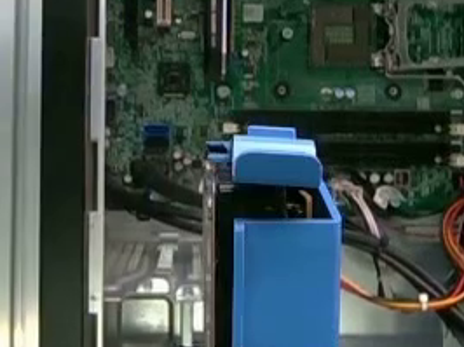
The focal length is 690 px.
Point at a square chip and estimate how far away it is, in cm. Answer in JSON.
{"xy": [342, 23], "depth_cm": 45.8}
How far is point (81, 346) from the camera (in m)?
0.293
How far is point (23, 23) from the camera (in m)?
0.467
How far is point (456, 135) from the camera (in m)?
0.454
